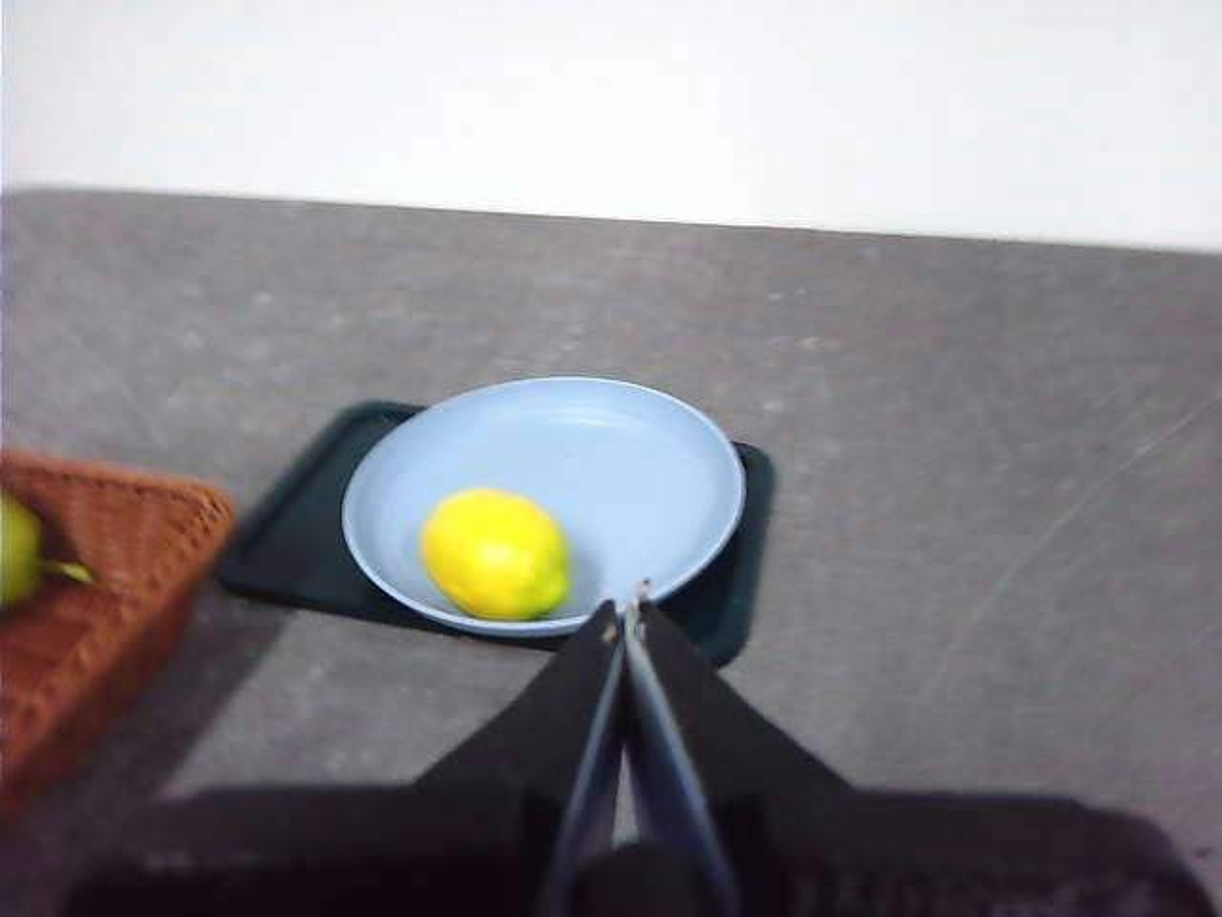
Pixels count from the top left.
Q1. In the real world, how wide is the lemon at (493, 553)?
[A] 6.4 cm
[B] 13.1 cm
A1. A

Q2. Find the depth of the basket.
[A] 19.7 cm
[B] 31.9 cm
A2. B

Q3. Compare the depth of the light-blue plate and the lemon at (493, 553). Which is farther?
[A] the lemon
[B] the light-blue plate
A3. B

